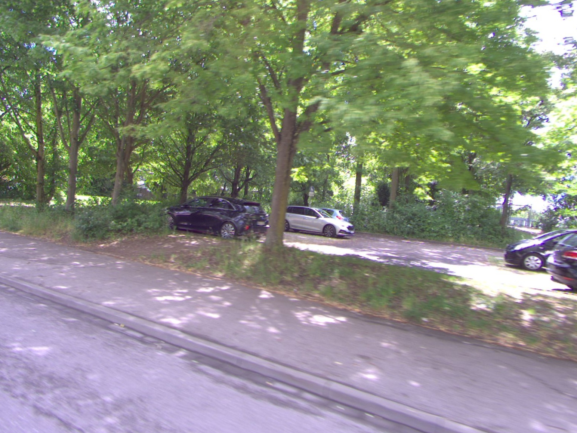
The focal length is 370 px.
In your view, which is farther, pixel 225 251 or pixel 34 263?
pixel 225 251

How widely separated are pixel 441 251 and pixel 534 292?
367 inches

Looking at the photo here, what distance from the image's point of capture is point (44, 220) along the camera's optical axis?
11.4 m

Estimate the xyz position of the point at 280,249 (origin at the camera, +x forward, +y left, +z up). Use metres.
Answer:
(8.70, 0.19, -0.74)

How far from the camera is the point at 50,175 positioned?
14.2 metres

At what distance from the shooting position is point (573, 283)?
326 inches

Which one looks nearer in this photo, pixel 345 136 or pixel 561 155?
pixel 345 136

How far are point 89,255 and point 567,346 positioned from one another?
9557mm

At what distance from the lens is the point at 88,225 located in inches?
401

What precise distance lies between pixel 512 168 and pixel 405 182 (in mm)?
28246

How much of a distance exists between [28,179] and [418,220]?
1008 inches

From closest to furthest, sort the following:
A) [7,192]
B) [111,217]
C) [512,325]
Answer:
[512,325] < [111,217] < [7,192]

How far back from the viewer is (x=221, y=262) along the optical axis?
827 centimetres

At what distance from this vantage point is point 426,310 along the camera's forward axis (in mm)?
6179

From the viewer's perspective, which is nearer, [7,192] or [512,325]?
[512,325]

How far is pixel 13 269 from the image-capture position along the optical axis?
6637 millimetres

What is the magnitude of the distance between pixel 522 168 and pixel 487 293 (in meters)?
2.64

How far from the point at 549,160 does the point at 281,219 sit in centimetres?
528

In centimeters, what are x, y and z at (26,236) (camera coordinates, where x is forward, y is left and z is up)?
(1062, 783, -56)

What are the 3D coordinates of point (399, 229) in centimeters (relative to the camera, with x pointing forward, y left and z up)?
(2561, -755, -89)

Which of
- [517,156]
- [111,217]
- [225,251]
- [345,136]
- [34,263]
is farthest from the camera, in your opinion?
[111,217]

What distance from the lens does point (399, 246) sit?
17298 millimetres

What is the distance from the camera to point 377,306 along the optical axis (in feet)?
20.8
